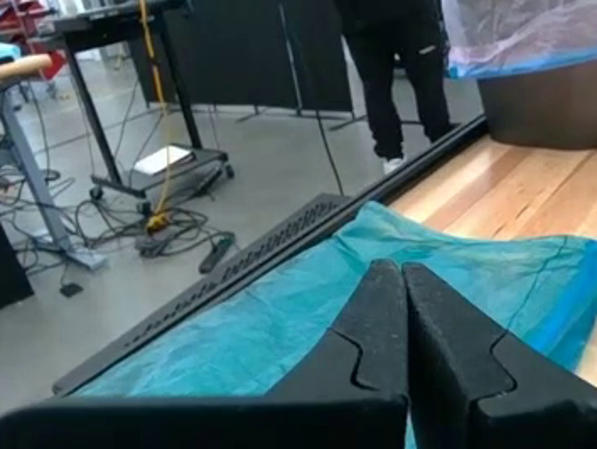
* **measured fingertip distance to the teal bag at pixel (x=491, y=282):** 25.3 centimetres
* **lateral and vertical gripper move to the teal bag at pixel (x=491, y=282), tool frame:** 7.3 centimetres right and 11.6 centimetres down
